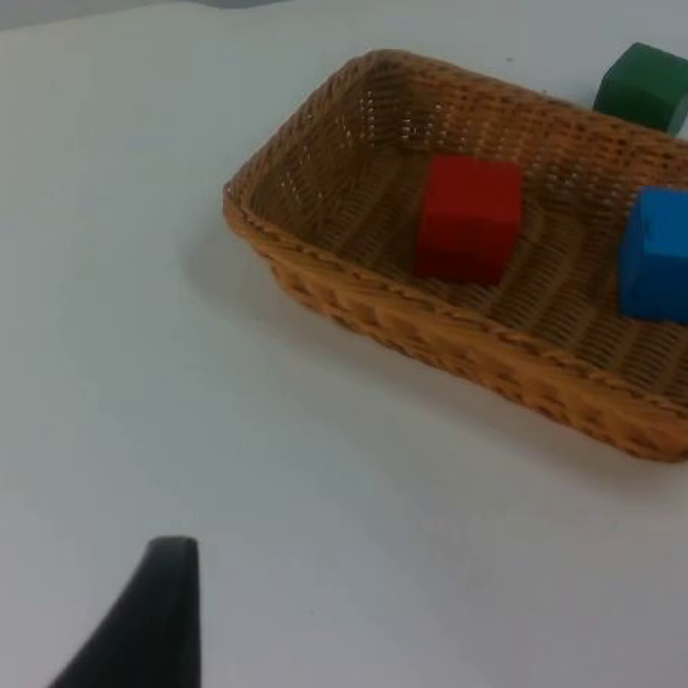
How far off is the basket at 326,201 from the red cube at 468,231? about 10.1 cm
How much jaw opening does the red cube at 468,231 require? about 5.0 cm
distance camera the blue cube at 658,253 about 46.4 cm
